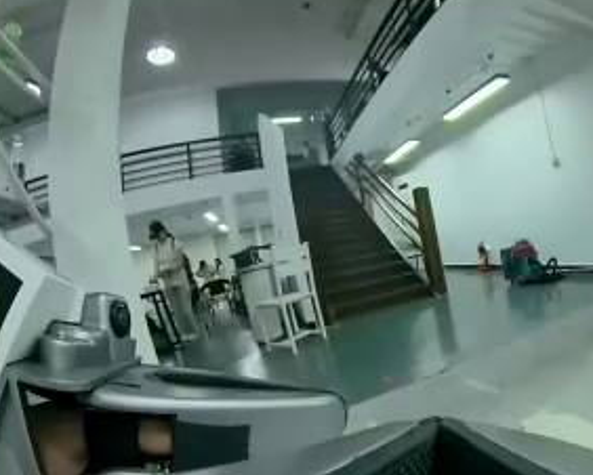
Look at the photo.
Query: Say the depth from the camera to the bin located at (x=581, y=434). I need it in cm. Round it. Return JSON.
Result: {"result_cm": 47}
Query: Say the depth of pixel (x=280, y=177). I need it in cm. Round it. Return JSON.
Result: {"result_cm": 346}
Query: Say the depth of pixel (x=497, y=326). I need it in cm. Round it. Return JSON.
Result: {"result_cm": 169}
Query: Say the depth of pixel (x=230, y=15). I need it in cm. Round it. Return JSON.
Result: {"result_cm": 597}
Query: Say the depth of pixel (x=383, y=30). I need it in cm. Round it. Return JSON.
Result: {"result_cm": 392}
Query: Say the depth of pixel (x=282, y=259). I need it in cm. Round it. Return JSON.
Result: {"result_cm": 253}
